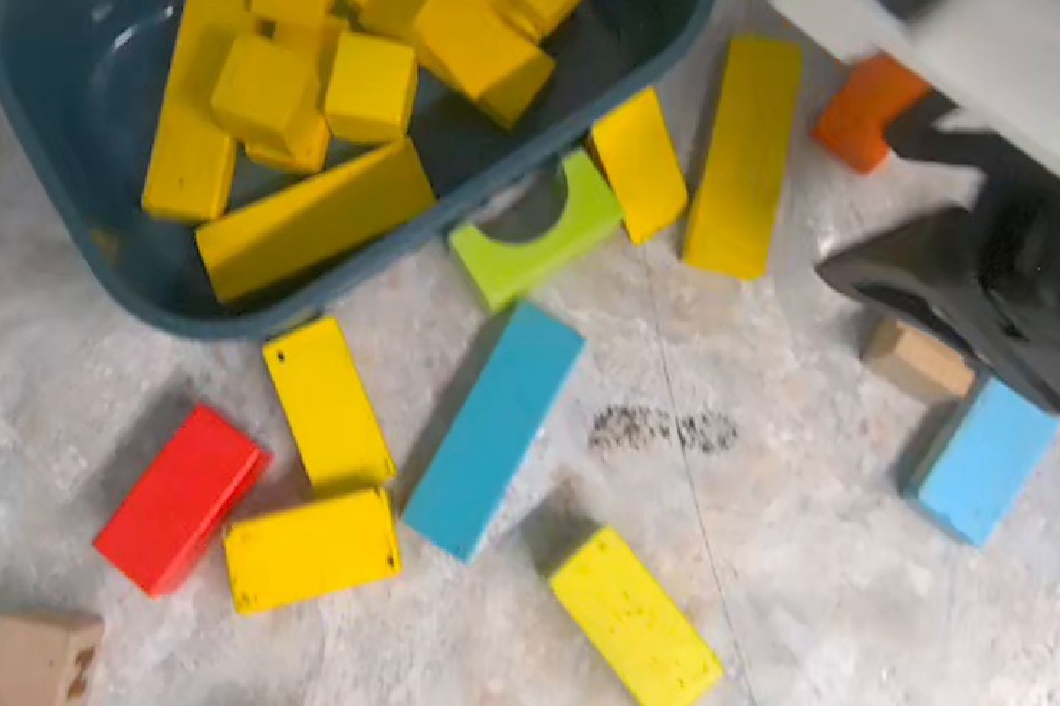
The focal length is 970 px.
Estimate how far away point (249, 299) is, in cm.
36.5
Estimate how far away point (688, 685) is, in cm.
32.0
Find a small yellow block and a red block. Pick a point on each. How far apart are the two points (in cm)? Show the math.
Small yellow block: pixel (320, 549), depth ≈ 32.9 cm
Red block: pixel (204, 470), depth ≈ 33.4 cm
Offset in the image plane ≈ 4.7 cm
Depth offset = 33.4 - 32.9 = 0.5 cm
Distance = sqrt(offset in the image plane^2 + depth offset^2) = sqrt(4.7^2 + 0.5^2) = 4.7 cm
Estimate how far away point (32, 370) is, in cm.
37.1
